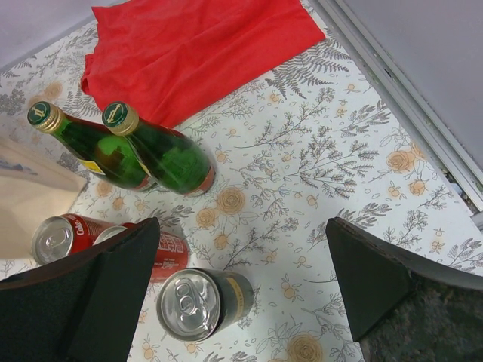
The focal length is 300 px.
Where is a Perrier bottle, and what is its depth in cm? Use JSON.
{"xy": [106, 154], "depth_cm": 33.2}
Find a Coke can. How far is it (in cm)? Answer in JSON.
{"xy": [63, 235], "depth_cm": 31.4}
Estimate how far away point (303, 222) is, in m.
0.375
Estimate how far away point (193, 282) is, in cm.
23.8
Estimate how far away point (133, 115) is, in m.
0.255
